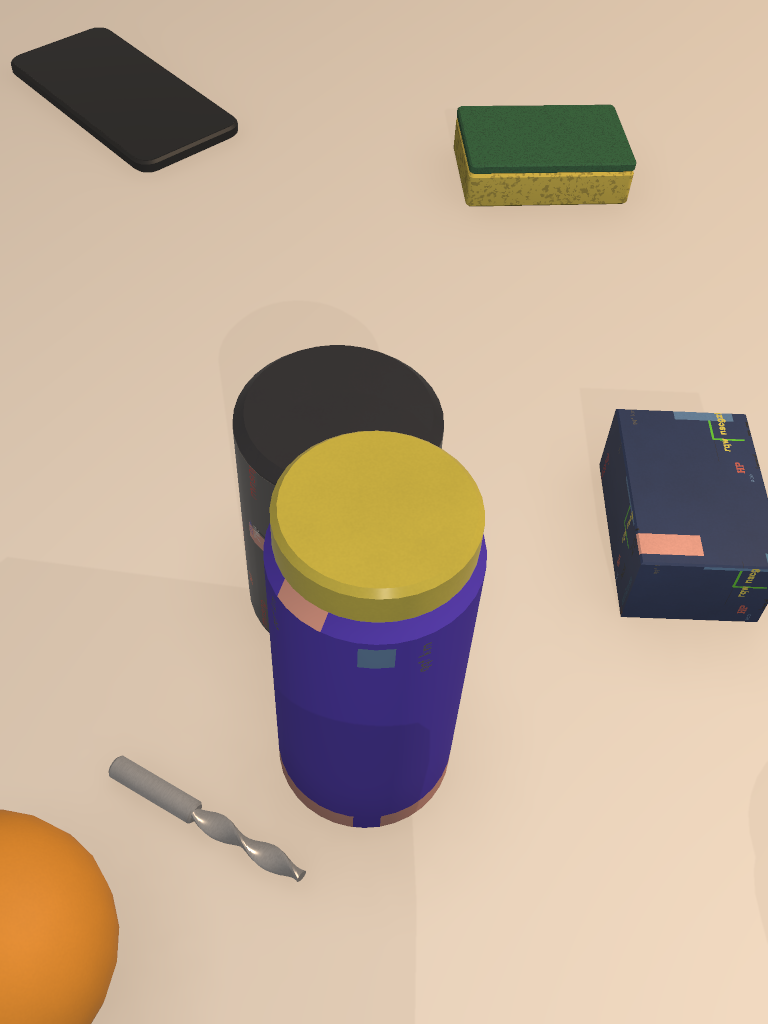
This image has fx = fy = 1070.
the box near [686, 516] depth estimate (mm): 440
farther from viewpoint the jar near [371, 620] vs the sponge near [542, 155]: sponge
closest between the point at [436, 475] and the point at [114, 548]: point at [436, 475]
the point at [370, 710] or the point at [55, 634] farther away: point at [55, 634]
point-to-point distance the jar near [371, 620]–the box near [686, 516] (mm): 203
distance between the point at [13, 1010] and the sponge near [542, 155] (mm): 509
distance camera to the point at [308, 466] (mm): 301
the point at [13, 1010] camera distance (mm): 292
